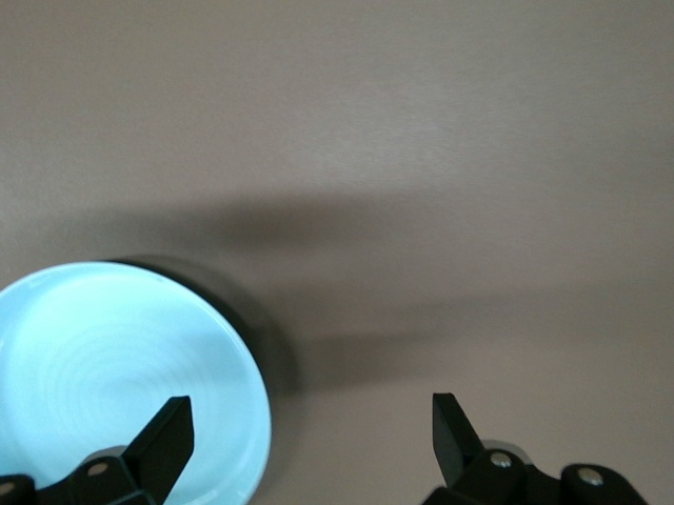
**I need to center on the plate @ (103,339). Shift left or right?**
left

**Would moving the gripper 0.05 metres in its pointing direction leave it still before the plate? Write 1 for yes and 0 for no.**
1

